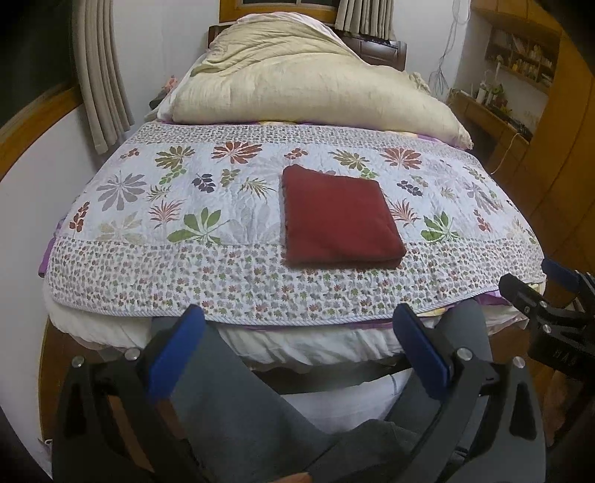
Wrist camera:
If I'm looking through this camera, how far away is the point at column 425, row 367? 76 mm
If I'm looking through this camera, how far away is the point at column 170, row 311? 328 mm
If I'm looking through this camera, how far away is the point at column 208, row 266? 406 mm
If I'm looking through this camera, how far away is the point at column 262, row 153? 693 mm
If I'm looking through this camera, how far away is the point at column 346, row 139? 826 mm
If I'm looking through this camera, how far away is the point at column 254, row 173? 602 mm
